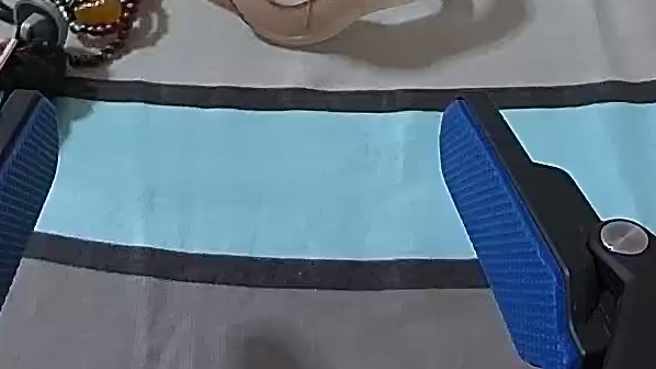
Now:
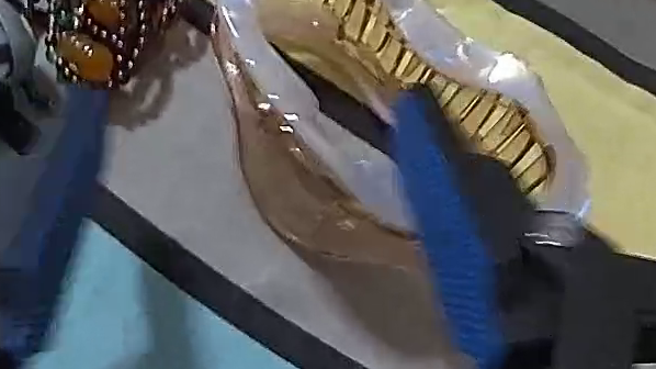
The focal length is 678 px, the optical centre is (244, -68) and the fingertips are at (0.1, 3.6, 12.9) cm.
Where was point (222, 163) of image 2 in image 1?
[223, 28]
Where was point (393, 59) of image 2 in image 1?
out of view
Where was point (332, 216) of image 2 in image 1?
[315, 3]
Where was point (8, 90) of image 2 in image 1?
[60, 53]
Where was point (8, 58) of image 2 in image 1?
[51, 28]
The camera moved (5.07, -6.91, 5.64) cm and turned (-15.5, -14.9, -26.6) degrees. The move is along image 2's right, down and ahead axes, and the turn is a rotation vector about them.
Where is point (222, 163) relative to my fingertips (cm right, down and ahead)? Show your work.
In image 1: (223, 28)
Lens distortion: small
With the camera's turn undone = (223, 28) rotated by (15.5, 14.9, 26.6) degrees = (397, -129)
Shift in y = -129 - 163 = -292 px
Pixels from centre = -129 - (-68) = -61 px
Depth = (focal length * move down - pixels from centre * move ahead) / shift = (678 * (-6.91) - (-61) * 5.64) / (-292) = (-4684.98 - (-344.04)) / (-292) = -4340.94 / (-292) = 14.9 cm
Right of the camera ~ -0.5 cm
Down from the camera ~ 5.3 cm
Offset = (right, down, depth) - fingertips = (-0.5, 5.3, 14.9) - (0.1, 3.6, 12.9) = (-0.6, 1.7, 2.0) cm
If I closed now, would that point be between the fingertips? no
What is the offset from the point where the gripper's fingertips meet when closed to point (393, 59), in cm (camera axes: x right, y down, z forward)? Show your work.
In image 1: out of view, so can't triangulate
Depth ~ 13.5 cm
Right of the camera ~ 3.1 cm
Down from the camera ~ 2.6 cm
Offset = (right, down, depth) - fingertips = (3.1, 2.6, 13.5) - (0.1, 3.6, 12.9) = (3.0, -1.0, 0.6) cm
If I closed now, would that point be between the fingertips? maybe
